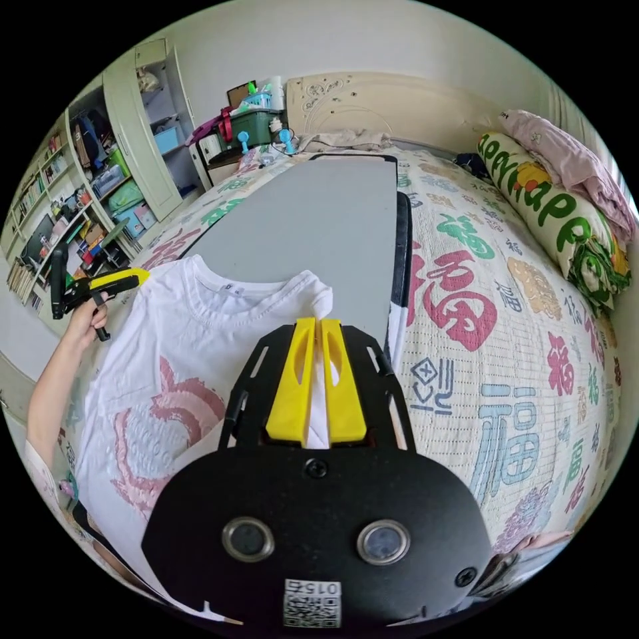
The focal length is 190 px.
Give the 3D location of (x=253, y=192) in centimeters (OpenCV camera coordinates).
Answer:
(-22.5, -44.9, 52.8)

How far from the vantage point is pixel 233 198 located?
0.540 m

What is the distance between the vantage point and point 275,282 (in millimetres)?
279

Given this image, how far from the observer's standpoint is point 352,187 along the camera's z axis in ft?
1.499

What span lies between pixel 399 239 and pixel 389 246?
4.0 cm

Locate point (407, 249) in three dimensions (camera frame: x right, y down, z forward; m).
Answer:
(0.153, -0.134, 0.298)

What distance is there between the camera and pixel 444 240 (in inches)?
12.76

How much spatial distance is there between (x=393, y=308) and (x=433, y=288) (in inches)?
3.66

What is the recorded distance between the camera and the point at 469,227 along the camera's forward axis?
0.358 metres

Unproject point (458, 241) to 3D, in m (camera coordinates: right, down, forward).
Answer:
(0.301, -0.183, 0.324)

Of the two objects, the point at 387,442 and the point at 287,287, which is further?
the point at 287,287

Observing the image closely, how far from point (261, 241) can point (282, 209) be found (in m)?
0.146

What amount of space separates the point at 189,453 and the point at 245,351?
5.77 inches

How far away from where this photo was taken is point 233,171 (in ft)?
3.500

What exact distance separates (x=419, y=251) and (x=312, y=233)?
204mm

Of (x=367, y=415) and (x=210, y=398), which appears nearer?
(x=367, y=415)

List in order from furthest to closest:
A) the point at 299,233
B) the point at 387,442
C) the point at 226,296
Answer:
the point at 299,233 → the point at 226,296 → the point at 387,442

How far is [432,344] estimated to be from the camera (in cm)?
21.9

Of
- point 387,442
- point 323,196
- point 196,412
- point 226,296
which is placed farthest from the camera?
point 323,196

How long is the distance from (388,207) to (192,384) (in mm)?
508

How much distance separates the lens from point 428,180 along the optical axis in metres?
0.526

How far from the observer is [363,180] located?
19.12 inches
